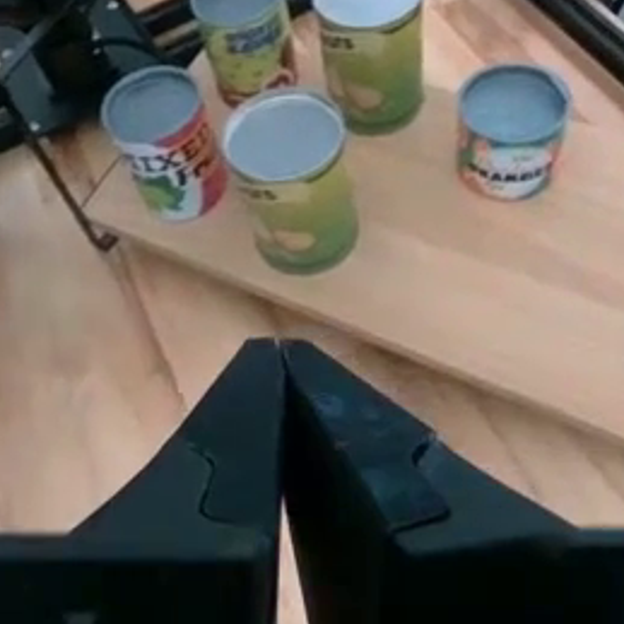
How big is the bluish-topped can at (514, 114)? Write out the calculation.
True size ~ 8.1 cm
Edges: (514, 66), (514, 198)
Size in pixels = 198 - 66 = 132 px
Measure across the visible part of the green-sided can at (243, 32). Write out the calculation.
True size ~ 5.9 cm
Edges: (205, 45), (288, 18)
Size in pixels = sqrt((288 - 205)**2 + (45 - 18)**2) = 87 px
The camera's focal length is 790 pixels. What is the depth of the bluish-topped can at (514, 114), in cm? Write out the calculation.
Depth = focal length * true size / size in pixels = 790 * 8.1 / 132 = 48.5 cm
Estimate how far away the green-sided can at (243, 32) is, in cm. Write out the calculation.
Depth = focal length * true size / size in pixels = 790 * 5.9 / 87 = 53.6 cm
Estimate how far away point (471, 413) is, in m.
0.47
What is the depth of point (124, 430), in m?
0.51
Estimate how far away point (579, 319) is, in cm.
44.0
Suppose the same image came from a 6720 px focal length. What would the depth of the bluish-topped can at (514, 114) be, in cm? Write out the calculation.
Depth = focal length * true size / size in pixels = 6720 * 8.1 / 132 = 412.4 cm
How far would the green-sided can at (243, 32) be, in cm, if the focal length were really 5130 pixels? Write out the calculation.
Depth = focal length * true size / size in pixels = 5130 * 5.9 / 87 = 347.9 cm
